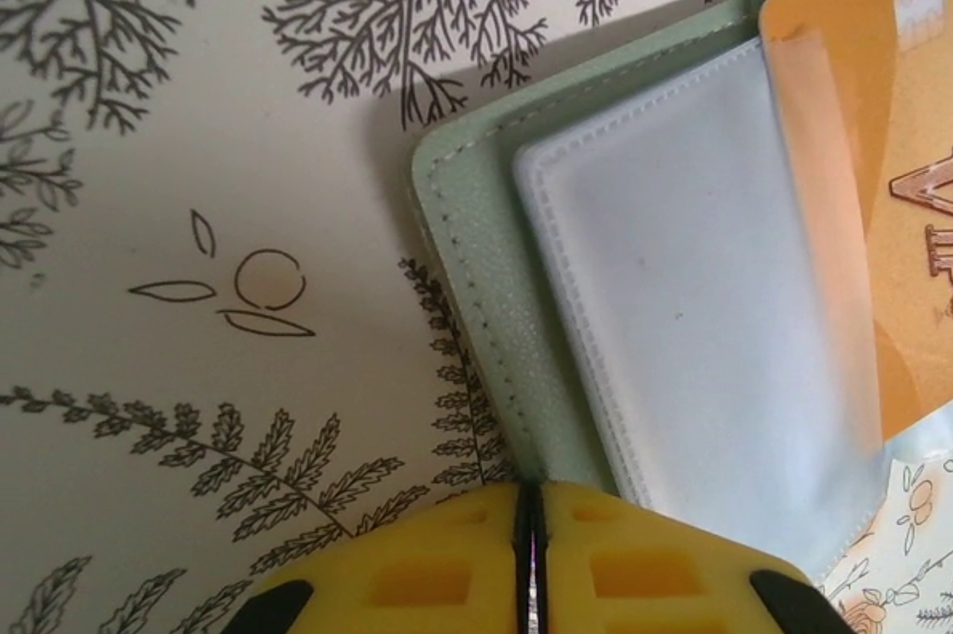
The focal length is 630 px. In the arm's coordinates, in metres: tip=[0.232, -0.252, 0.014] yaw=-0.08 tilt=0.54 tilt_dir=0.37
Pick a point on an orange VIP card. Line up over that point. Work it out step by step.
Orange VIP card: pixel (916, 23)
Spot straight below the gripper: (525, 503)
Error right in the image: about 0.057 m
Error up in the image: about 0.070 m
Image right, in the arm's axes = (cos(yaw), sin(yaw)) = (cos(-0.08), sin(-0.08)) = (0.997, -0.080)
Image up, in the arm's axes = (-sin(yaw), cos(yaw)) = (0.080, 0.997)
Move = error right * image right + error up * image up = 0.057 * (0.997, -0.080) + 0.070 * (0.080, 0.997) = (0.062, 0.065) m
Target = tip + move = (0.232, -0.252) + (0.062, 0.065) = (0.294, -0.187) m
Distance to move = sqrt(0.062^2 + 0.065^2) = 0.090 m
Already lined up (within 0.02 m)? 0.090 >= 0.02, so no
